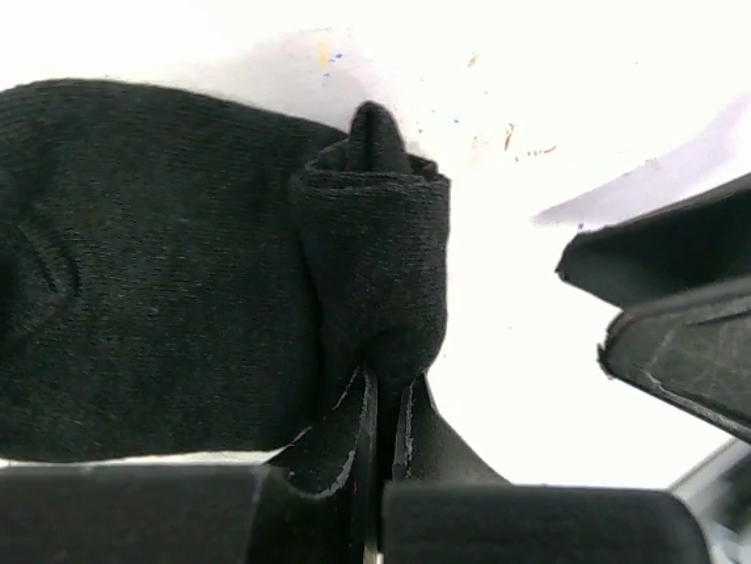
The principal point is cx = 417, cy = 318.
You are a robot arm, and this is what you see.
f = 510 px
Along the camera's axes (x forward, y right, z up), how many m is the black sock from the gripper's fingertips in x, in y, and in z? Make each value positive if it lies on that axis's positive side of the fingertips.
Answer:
-0.027, -0.060, 0.031
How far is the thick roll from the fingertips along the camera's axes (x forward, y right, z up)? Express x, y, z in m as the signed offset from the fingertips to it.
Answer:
-0.018, -0.005, 0.035
